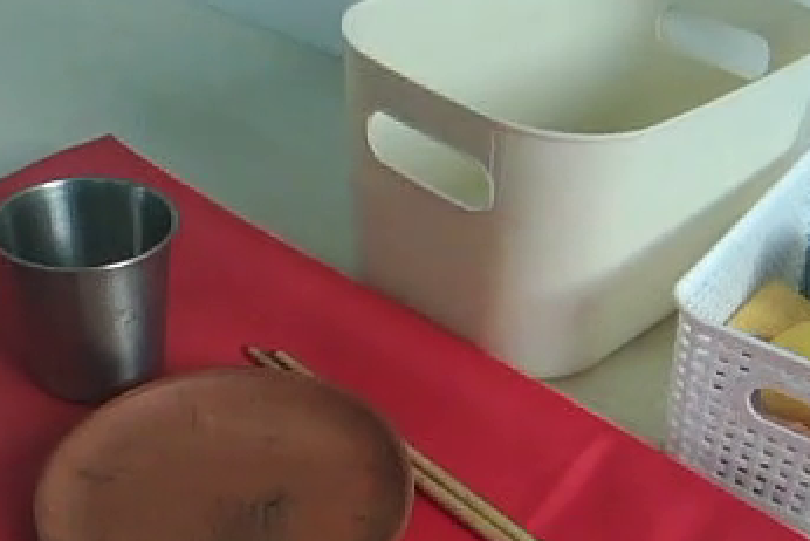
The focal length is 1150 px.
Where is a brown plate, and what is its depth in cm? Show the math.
Position in the image: (230, 497)
Edge pixels: (36, 500), (410, 500)
Size in pixels = 410 - 36 = 374 px
Physical size: about 14.7 cm
Depth = focal length * physical size / size in pixels = 1150 * 14.7 / 374 = 45.2 cm
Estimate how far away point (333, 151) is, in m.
0.762
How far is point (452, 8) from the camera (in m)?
0.622
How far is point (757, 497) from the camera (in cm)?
51.6
